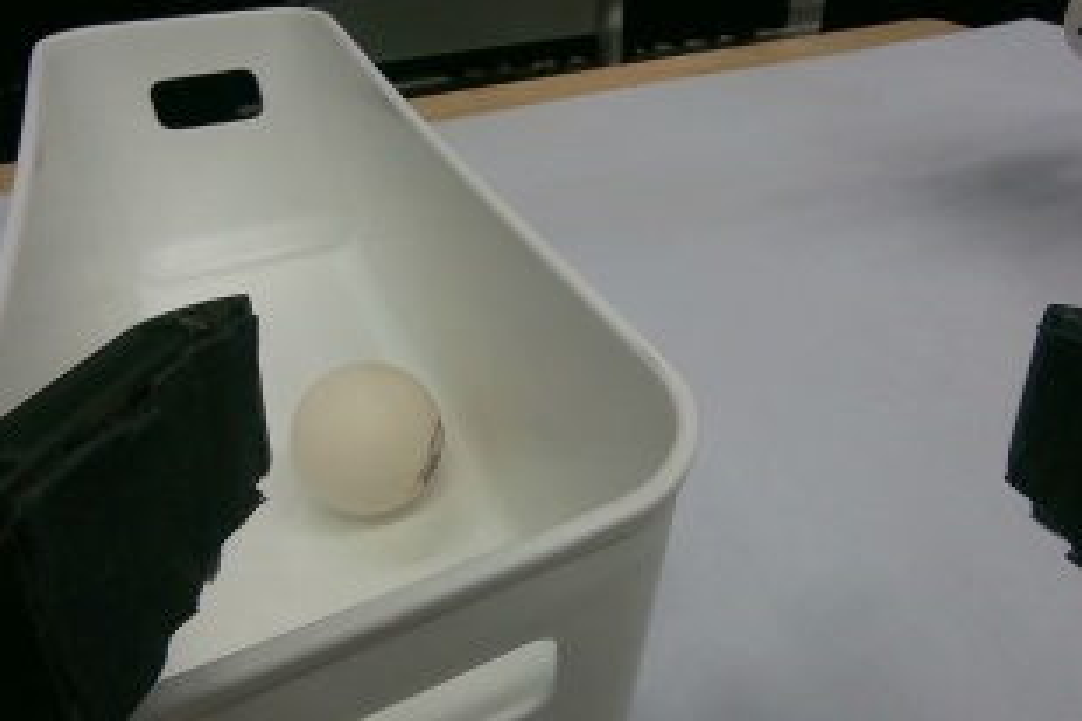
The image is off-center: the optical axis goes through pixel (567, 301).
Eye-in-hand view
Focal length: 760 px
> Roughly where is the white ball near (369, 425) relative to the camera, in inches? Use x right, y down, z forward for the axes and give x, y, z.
[-2.0, 1.2, 7.6]
